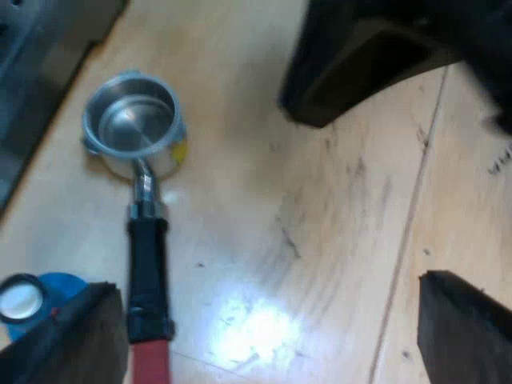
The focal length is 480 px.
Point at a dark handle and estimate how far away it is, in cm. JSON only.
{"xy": [148, 322], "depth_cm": 26.3}
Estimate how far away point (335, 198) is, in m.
0.333
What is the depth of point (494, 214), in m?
0.345
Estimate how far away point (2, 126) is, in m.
0.267
